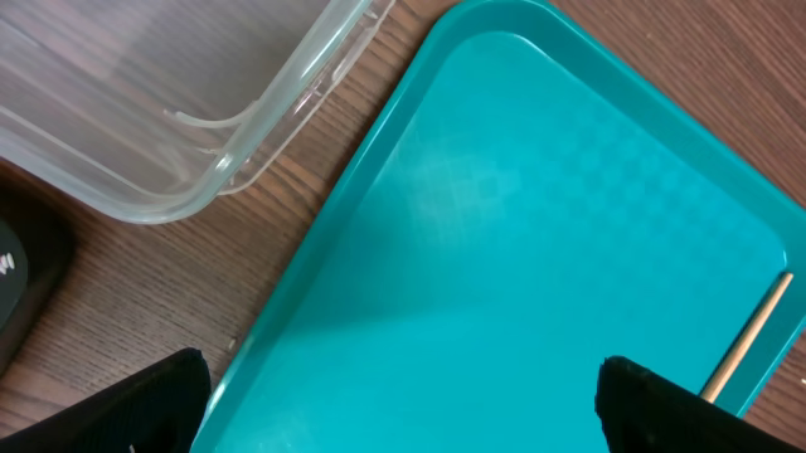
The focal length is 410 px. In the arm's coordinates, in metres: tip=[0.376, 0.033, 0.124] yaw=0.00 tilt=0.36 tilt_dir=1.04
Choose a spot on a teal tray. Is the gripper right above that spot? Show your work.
Teal tray: pixel (549, 234)
Spot straight below the gripper: (357, 256)
Error right in the picture ≈ 0.111 m
Error up in the picture ≈ 0.009 m
Picture right, in the arm's axes = (cos(yaw), sin(yaw)) = (cos(0.00), sin(0.00)) = (1.000, 0.000)
Picture up, in the arm's axes = (-sin(yaw), cos(yaw)) = (0.000, 1.000)
Move = error right × picture right + error up × picture up = 0.111 × (1.000, 0.000) + 0.009 × (0.000, 1.000) = (0.111, 0.009) m
New position = tip + move = (0.376, 0.033) + (0.111, 0.009) = (0.487, 0.042) m
Length of the move = √(0.111² + 0.009²) = 0.111 m
Lined up (within 0.02 m)? 0.111 ≥ 0.02, so no
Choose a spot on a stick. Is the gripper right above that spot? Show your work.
Stick: pixel (714, 385)
Spot straight below the gripper: (357, 256)
Error right in the picture ≈ 0.237 m
Error up in the picture ≈ -0.095 m
Picture right, in the arm's axes = (cos(yaw), sin(yaw)) = (cos(0.00), sin(0.00)) = (1.000, 0.000)
Picture up, in the arm's axes = (-sin(yaw), cos(yaw)) = (0.000, 1.000)
Move = error right × picture right + error up × picture up = 0.237 × (1.000, 0.000) + (-0.095) × (0.000, 1.000) = (0.237, -0.095) m
New position = tip + move = (0.376, 0.033) + (0.237, -0.095) = (0.613, -0.062) m
Length of the move = √(0.237² + (-0.095)²) = 0.255 m
Lined up (within 0.02 m)? 0.255 ≥ 0.02, so no
